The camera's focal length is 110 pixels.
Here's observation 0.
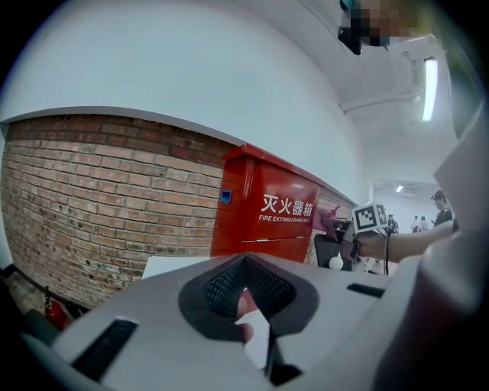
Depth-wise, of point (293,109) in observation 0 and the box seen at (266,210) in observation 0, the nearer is the box seen at (266,210) in observation 0.
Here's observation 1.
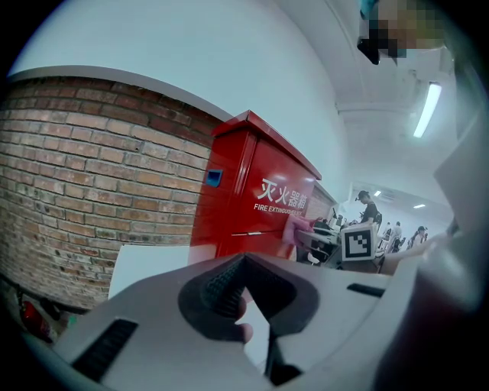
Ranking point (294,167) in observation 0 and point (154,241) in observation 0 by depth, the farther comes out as point (154,241) in observation 0.
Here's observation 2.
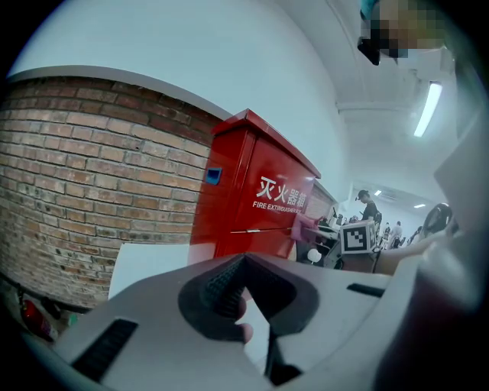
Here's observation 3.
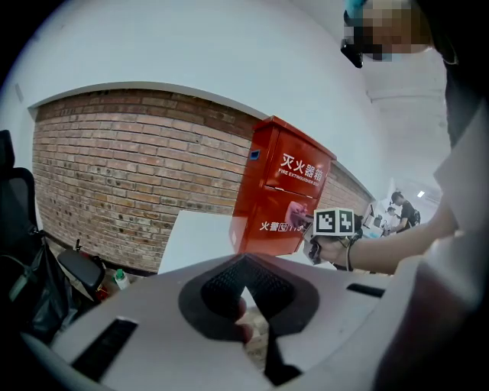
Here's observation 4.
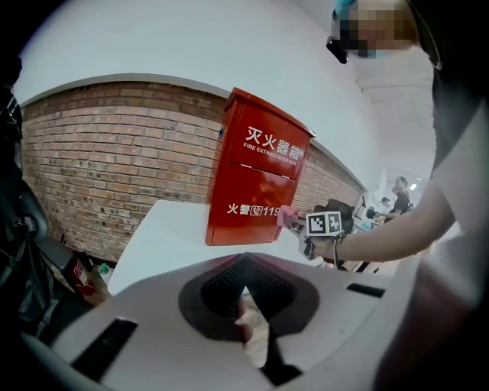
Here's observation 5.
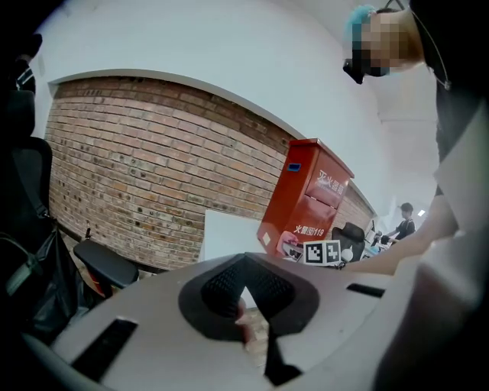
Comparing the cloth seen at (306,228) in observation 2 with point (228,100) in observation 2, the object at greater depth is point (228,100) in observation 2.
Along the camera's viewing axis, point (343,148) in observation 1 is 192 centimeters out.
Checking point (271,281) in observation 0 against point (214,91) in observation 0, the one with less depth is point (271,281) in observation 0.
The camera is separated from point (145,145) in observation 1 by 37 centimeters.
